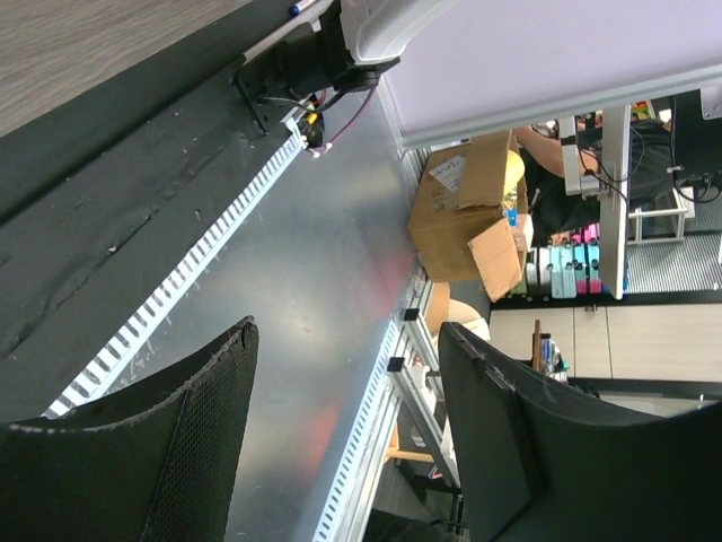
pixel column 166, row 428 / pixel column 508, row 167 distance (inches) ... 34
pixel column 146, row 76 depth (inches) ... 15
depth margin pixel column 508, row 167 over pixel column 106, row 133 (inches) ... 19
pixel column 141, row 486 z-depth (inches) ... 3
